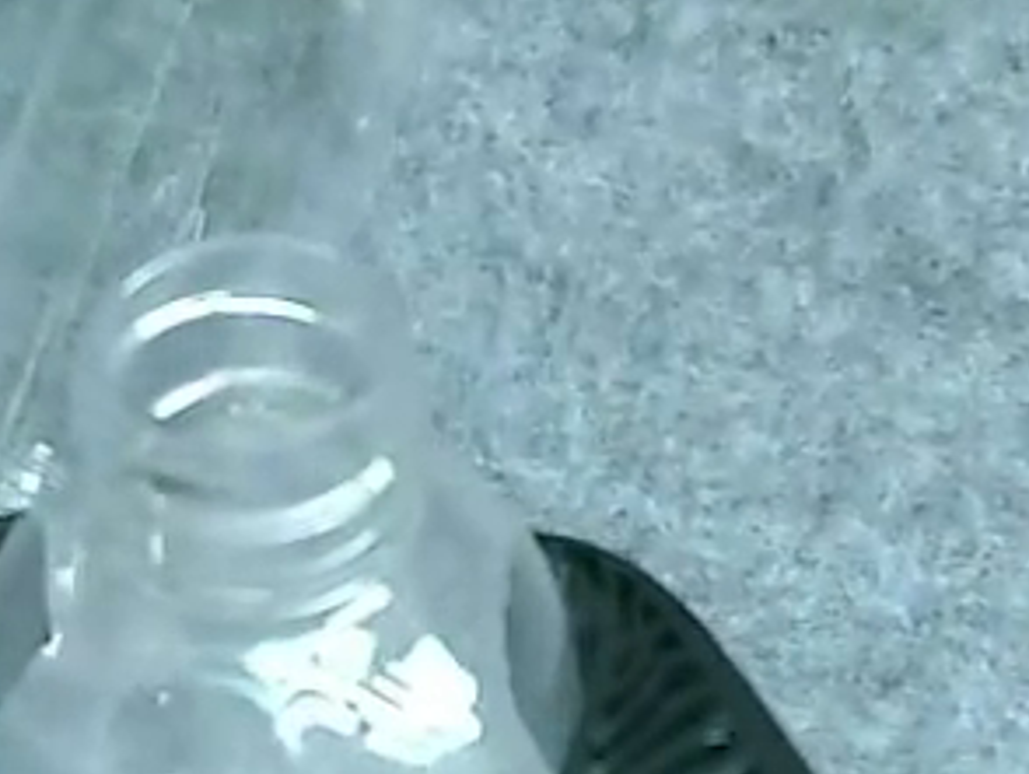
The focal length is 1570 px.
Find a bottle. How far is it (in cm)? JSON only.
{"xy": [222, 85], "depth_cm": 21.0}
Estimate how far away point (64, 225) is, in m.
0.211
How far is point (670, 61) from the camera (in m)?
0.214
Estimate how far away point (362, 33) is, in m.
0.211
